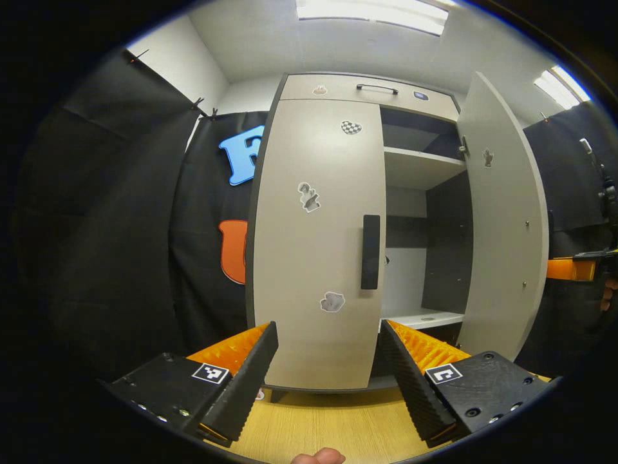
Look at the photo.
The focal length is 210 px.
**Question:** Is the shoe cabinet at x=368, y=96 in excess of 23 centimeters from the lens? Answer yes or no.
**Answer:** yes

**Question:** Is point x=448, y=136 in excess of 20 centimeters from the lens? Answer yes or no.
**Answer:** yes

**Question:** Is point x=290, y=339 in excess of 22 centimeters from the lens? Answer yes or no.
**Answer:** yes

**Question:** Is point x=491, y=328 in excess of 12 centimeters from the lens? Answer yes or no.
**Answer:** yes

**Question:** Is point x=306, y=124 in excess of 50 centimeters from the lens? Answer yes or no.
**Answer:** no

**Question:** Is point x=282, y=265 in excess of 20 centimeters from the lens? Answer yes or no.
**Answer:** yes

